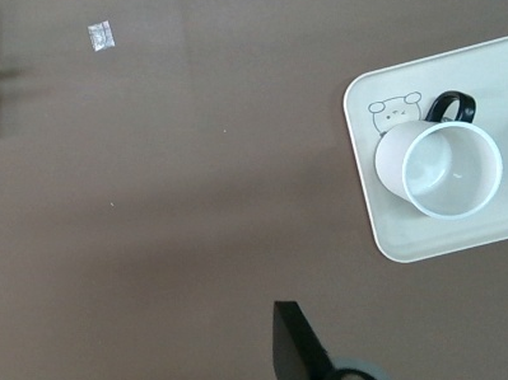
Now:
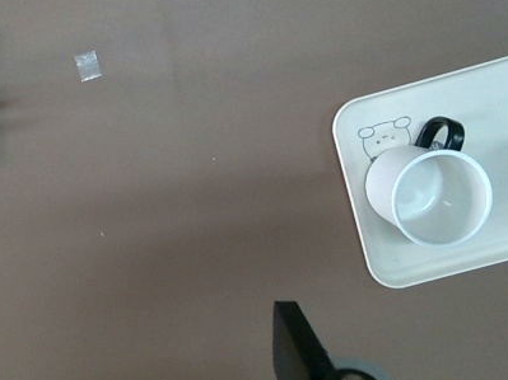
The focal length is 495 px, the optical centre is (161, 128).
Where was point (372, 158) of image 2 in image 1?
[382, 132]
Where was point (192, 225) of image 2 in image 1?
[202, 196]
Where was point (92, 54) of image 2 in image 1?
[105, 24]
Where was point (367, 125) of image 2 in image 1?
[377, 100]
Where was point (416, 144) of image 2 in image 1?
[427, 119]
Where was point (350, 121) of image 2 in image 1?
[361, 95]
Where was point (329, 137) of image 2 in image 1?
[339, 111]
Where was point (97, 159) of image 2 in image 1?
[108, 129]
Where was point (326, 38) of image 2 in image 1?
[339, 12]
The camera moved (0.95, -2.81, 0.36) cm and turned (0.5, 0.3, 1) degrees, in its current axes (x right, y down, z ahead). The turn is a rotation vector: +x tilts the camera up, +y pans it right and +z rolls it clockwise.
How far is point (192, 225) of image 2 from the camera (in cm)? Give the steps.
Same point in image 1: (202, 196)
Lens distortion: small
With the camera's turn undone = (202, 196) rotated by (-0.5, -0.3, -1) degrees = (201, 200)
Disparity in y = 200 - 225 = -25 px
Pixels from centre = 200 - 128 = 72 px
Depth = (focal length * move down - pixels from centre * move ahead) / disparity = (495 * (-2.81) - 72 * 0.36) / (-25) = (-1390.95 - 25.92) / (-25) = -1416.87 / (-25) = 56.7 cm
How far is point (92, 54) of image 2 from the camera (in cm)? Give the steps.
Same point in image 1: (105, 24)
Lens distortion: small
With the camera's turn undone = (105, 24) rotated by (-0.5, -0.3, -1) degrees = (101, 29)
Disparity in y = 29 - 54 = -25 px
Pixels from centre = 29 - 128 = -99 px
Depth = (focal length * move down - pixels from centre * move ahead) / disparity = (495 * (-2.81) - (-99) * 0.36) / (-25) = (-1390.95 - (-35.64)) / (-25) = -1355.31 / (-25) = 54.2 cm
